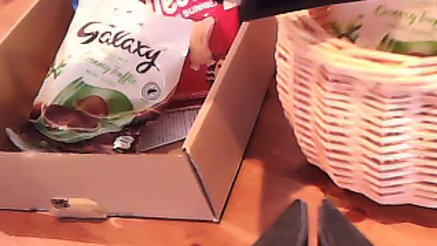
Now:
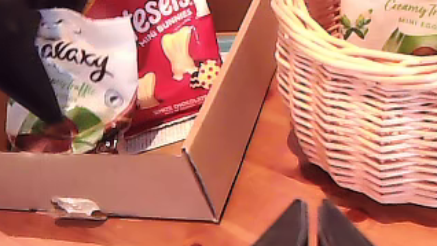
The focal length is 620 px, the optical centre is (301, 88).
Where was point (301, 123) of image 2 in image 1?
[301, 123]
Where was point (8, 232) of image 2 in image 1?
[9, 233]
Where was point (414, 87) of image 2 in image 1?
[414, 88]
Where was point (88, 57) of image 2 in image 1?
moved
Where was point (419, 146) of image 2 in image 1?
[419, 147]
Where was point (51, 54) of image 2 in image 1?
moved
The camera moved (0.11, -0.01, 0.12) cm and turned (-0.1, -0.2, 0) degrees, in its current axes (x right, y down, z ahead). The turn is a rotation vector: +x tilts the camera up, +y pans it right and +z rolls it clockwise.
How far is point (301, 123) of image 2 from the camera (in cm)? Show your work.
In image 1: (301, 123)
Lens distortion: small
Corrected for the turn = (301, 123) rotated by (0.1, 0.2, 0) degrees = (303, 122)
Disparity in x = 303 - 301 = 2 px, too small to triangulate
Estimated depth ~ 36.3 cm
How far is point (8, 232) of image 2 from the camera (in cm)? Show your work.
In image 1: (9, 233)
Lens distortion: small
Corrected for the turn = (9, 233) rotated by (0.1, 0.2, 0) degrees = (12, 232)
Disparity in x = 12 - 8 = 4 px, too small to triangulate
Estimated depth ~ 42.5 cm
